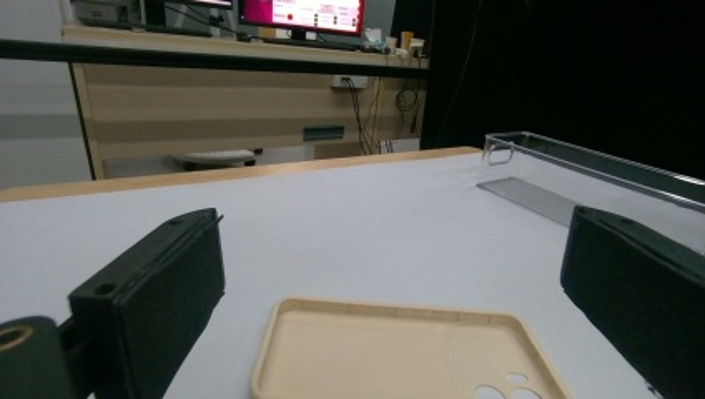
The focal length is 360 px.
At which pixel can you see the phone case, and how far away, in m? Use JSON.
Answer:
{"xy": [398, 353], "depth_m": 0.221}

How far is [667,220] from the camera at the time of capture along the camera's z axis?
13.90 inches

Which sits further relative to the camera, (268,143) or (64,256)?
(268,143)

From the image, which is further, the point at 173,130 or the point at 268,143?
the point at 268,143

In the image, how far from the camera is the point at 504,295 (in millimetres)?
285

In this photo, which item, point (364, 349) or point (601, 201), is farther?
point (601, 201)

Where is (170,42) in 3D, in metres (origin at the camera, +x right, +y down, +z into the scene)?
(-0.618, -0.530, 1.208)

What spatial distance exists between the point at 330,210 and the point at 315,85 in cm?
128.5

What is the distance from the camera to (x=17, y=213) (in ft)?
1.06

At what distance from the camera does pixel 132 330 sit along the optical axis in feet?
0.19

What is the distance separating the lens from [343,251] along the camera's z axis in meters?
0.32

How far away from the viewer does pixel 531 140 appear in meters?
0.52

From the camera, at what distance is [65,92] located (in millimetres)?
1132

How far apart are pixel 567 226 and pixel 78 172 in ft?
4.78

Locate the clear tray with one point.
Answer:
[572,170]

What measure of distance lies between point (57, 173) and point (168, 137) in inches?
14.49

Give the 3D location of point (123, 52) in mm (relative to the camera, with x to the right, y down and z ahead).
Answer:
(-594, -381, 926)

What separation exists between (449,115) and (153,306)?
159.0 centimetres

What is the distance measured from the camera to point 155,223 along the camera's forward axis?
1.095 feet
